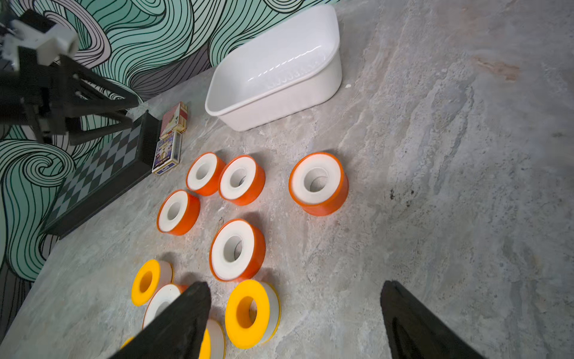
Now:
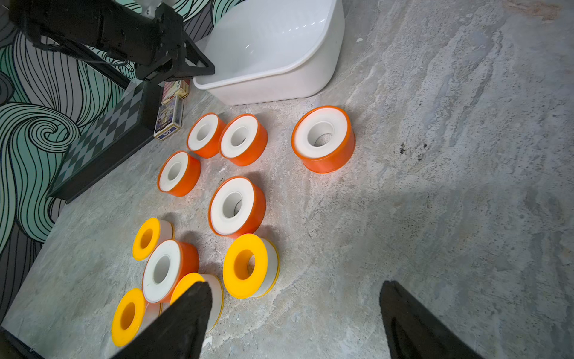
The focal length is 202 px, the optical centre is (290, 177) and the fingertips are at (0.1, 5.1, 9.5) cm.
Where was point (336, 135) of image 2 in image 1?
[330, 181]
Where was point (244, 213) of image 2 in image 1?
[245, 258]
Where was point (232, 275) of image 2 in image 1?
[234, 323]
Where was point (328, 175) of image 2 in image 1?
[324, 218]
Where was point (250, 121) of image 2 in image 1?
[248, 163]
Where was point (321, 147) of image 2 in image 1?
[317, 193]
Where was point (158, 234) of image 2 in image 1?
[158, 278]
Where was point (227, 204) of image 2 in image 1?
[228, 247]
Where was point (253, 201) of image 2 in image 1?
[253, 246]
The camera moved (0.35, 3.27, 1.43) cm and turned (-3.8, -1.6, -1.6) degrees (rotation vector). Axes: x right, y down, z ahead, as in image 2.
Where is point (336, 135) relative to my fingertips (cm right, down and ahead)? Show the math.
Same point in image 1: (330, 181)
Lens distortion: small, but non-square pixels can throw off triangulation
Depth by eye ≈ 21.3 cm
Right of the camera ≈ 4.9 cm
Down from the camera ≈ -4.2 cm
From the fingertips = (right, down, depth) - fingertips = (4.9, -4.2, 21.3) - (0.1, 5.1, 9.5) = (4.8, -9.3, 11.8) cm
Is that point where the fingertips would close? no
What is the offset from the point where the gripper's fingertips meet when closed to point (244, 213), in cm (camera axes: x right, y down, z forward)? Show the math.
Same point in image 1: (245, 258)
Lens distortion: small, but non-square pixels can throw off triangulation
Depth by eye ≈ 22.9 cm
Right of the camera ≈ -5.2 cm
Down from the camera ≈ 3.8 cm
From the fingertips = (right, down, depth) - fingertips = (-5.2, 3.8, 22.9) - (0.1, 5.1, 9.5) = (-5.3, -1.3, 13.4) cm
Is that point where the fingertips would close? no
